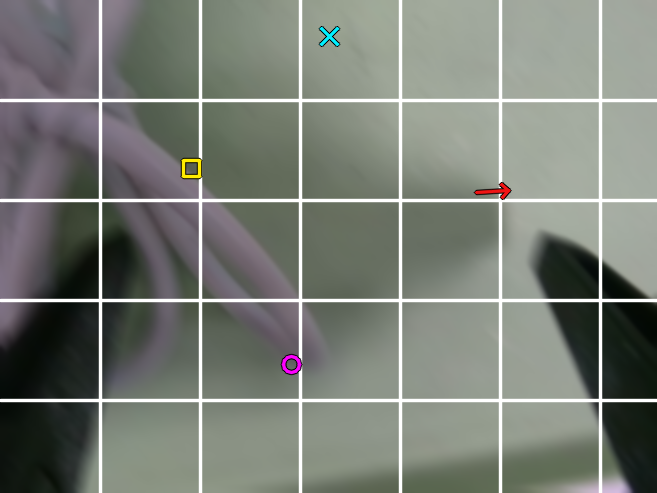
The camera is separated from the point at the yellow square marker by 5 inches.
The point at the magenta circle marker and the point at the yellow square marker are 2 inches apart.
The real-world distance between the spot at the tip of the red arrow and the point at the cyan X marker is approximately 2 inches.
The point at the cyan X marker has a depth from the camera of 5 inches.
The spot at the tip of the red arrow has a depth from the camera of 5 inches.
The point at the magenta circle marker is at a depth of 6 inches.
